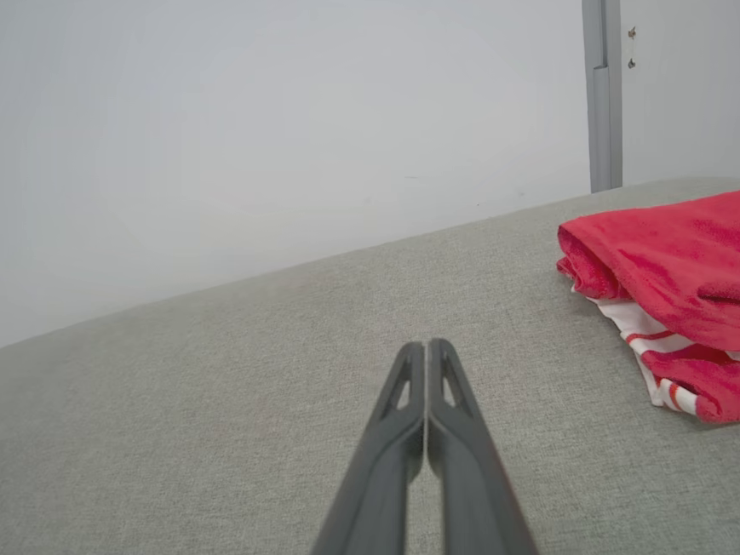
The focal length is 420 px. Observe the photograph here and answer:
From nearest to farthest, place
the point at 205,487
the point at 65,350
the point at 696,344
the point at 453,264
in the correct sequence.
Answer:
the point at 696,344, the point at 205,487, the point at 453,264, the point at 65,350

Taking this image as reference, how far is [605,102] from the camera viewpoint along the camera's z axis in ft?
1.882

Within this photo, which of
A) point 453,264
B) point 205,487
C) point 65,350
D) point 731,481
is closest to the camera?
point 731,481

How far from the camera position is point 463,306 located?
0.312 metres

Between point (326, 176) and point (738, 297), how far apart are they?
0.519 metres

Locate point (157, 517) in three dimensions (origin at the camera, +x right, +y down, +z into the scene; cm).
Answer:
(-12.0, 13.7, 25.1)

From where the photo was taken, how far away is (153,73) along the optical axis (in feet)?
1.861

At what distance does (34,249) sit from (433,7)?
2.325 feet

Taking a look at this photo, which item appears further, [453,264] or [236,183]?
[236,183]

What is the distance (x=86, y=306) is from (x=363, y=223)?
1.664 ft

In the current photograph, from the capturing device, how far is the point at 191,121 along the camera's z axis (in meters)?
0.596

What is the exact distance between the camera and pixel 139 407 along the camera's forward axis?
13.37 inches

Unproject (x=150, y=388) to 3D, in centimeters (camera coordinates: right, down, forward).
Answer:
(-17.5, 9.0, 35.7)

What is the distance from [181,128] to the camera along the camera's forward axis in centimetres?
60.3

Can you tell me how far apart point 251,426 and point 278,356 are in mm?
63

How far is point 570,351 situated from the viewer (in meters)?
0.245

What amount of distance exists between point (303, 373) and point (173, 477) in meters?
0.098

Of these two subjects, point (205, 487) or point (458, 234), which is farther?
point (458, 234)

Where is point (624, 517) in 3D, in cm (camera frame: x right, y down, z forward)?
(11.0, 10.4, 16.8)

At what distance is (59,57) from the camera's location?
22.19 inches

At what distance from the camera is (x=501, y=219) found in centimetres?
43.2

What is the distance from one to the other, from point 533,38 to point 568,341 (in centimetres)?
42.8

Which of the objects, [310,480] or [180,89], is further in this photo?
[180,89]
